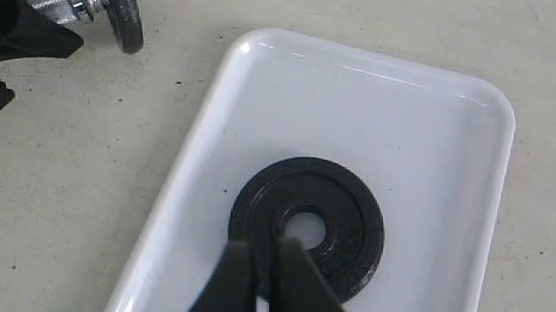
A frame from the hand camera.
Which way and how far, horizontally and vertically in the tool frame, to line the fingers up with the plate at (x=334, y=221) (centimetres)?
It's 4.5 cm right and 10.7 cm down.
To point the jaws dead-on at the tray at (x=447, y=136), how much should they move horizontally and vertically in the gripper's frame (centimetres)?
You'd move 12.2 cm right and 7.0 cm down.
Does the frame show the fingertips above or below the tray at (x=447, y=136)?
In the frame, the fingertips are below the tray at (x=447, y=136).
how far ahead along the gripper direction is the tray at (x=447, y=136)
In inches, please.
Estimated 10.2 in.
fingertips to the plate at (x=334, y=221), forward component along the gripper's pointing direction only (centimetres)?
21.2 cm.
